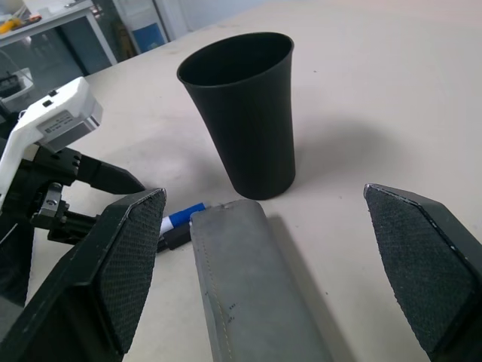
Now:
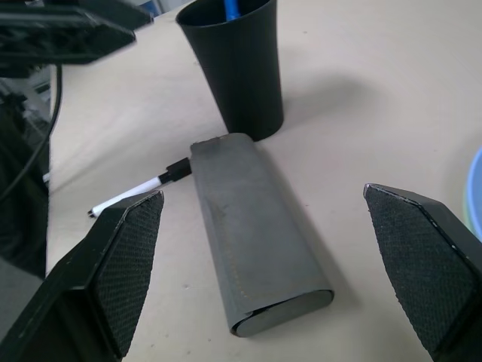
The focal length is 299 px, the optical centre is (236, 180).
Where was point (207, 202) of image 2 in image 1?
[210, 296]
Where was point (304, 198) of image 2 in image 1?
[324, 282]
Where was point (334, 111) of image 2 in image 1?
[352, 167]
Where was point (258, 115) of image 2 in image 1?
[268, 175]
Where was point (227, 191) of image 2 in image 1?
[233, 282]
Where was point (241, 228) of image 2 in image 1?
[252, 339]
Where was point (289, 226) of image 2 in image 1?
[311, 340]
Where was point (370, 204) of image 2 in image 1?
on the gripper
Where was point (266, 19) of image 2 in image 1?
[279, 77]
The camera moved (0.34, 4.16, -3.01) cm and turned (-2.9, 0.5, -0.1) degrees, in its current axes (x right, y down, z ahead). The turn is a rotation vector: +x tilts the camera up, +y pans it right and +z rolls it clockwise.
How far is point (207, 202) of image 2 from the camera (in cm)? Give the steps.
In image 1: (210, 296)
Lens distortion: small
Without the rotation = (210, 296) rotated by (2.9, -0.5, 0.1) degrees = (208, 279)
Shift in y = 279 - 202 = 77 px
Pixels from centre = 279 - 180 = 99 px
Depth = (focal length · move down - pixels from centre · move ahead) / shift = (299 · 4.16 - 99 · (-3.01)) / 77 = (1243.84 - (-297.99)) / 77 = 1541.83 / 77 = 20.0 cm
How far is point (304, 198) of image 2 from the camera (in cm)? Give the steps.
In image 1: (324, 282)
Lens distortion: small
Without the rotation = (324, 282) rotated by (2.9, -0.5, 0.1) degrees = (320, 265)
Shift in y = 265 - 198 = 67 px
Pixels from centre = 265 - 180 = 85 px
Depth = (focal length · move down - pixels from centre · move ahead) / shift = (299 · 4.16 - 85 · (-3.01)) / 67 = (1243.84 - (-255.85)) / 67 = 1499.69 / 67 = 22.4 cm
